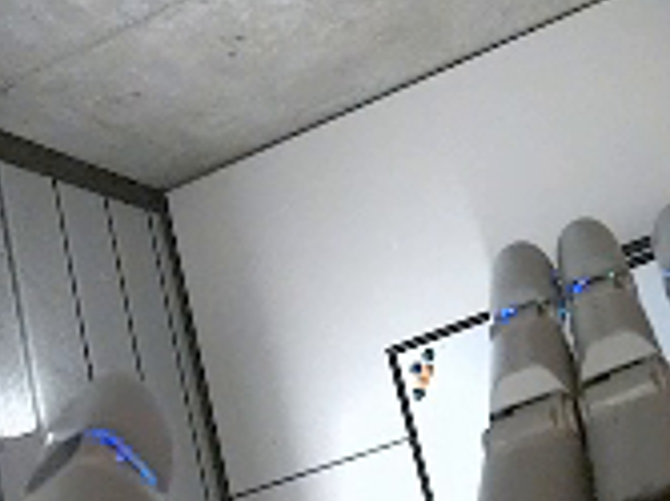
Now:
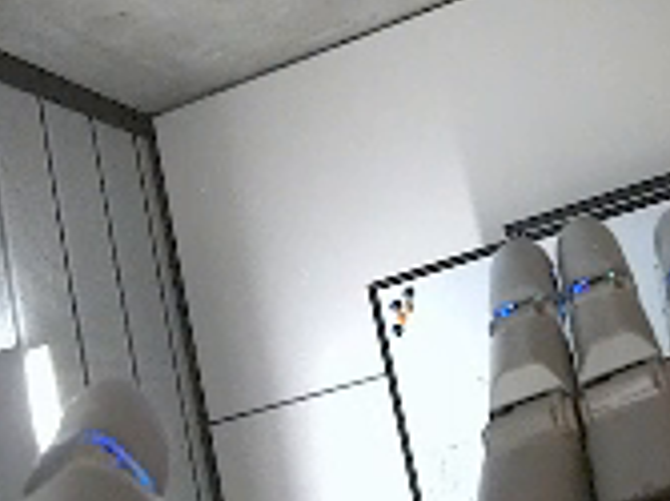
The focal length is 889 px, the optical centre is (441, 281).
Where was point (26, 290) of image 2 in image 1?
[45, 367]
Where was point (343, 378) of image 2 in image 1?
[364, 445]
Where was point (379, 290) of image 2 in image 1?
[397, 354]
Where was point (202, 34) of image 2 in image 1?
[212, 108]
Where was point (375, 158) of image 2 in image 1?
[388, 221]
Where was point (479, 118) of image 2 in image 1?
[490, 176]
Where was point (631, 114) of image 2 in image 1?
[643, 164]
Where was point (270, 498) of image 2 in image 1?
out of view
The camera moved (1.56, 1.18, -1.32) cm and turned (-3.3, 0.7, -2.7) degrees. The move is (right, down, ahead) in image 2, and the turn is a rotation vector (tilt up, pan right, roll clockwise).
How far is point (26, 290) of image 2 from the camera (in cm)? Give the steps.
Same point in image 1: (45, 367)
Lens distortion: small, but non-square pixels can throw off triangulation
Depth ~ 196.1 cm
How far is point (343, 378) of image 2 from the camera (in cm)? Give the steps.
Same point in image 1: (364, 445)
Lens distortion: small, but non-square pixels can throw off triangulation
Depth ~ 237.7 cm
